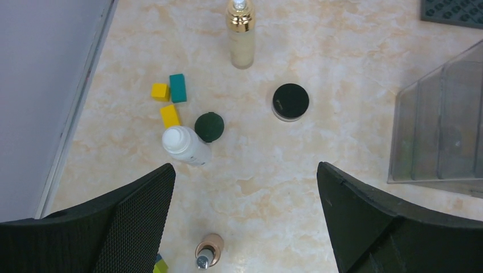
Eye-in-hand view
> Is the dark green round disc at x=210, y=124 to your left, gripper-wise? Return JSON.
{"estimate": true}
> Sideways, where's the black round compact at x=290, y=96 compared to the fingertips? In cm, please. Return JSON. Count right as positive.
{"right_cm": 7.6}
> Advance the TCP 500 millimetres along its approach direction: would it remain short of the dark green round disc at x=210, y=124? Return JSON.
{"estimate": false}
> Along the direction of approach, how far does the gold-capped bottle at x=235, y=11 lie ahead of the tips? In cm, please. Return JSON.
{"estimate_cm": 25.3}
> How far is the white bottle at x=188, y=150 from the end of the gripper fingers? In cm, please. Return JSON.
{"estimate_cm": 16.2}
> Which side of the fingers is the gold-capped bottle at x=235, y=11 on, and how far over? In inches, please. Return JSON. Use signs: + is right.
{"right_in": -0.5}
